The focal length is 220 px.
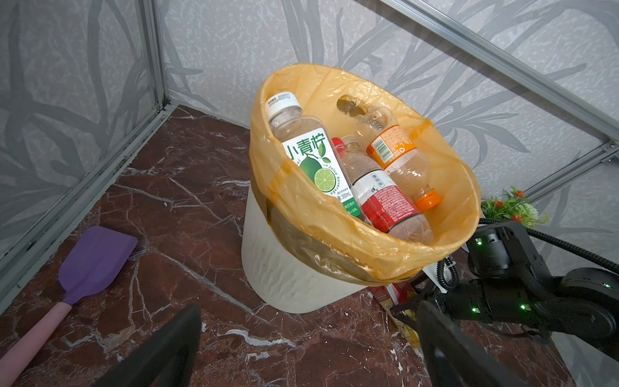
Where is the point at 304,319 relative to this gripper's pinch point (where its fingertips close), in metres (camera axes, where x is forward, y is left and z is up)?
(0.295, 0.006, -0.161)

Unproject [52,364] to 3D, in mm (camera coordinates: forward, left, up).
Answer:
(260, 309, -194)

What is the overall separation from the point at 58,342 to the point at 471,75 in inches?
34.32

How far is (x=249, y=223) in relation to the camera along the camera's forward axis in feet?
0.971

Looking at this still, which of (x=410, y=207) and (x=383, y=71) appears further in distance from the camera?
(x=383, y=71)

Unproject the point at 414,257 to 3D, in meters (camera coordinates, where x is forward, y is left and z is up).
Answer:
(0.161, -0.079, -0.045)

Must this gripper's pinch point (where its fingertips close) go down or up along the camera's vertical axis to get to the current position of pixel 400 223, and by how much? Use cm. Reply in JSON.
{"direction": "up", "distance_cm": 2.2}

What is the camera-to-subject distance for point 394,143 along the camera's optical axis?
0.970ft

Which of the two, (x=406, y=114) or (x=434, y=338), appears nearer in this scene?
(x=434, y=338)

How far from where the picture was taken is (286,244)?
194 millimetres

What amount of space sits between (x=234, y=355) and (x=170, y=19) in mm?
641

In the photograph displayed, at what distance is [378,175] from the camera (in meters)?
0.236

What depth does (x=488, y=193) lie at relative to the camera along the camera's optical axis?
31.13 inches

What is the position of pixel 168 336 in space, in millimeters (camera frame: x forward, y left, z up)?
(75, 48, -47)

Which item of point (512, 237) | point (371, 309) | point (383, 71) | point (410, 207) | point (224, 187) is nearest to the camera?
point (410, 207)

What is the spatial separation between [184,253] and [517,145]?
91.5cm

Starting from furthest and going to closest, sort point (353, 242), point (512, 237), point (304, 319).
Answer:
point (304, 319) > point (512, 237) > point (353, 242)

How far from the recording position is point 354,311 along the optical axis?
1.416ft

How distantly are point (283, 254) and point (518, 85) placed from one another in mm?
692

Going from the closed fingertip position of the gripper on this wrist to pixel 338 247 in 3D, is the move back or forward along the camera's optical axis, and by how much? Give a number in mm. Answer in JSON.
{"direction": "forward", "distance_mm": 74}

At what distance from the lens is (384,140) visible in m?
0.300

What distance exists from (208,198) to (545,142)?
93.1 centimetres

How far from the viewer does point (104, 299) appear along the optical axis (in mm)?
310

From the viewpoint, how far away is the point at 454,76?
52.6 cm

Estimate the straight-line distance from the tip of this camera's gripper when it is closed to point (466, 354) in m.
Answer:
0.057

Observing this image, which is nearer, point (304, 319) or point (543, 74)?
point (304, 319)

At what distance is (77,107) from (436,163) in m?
0.610
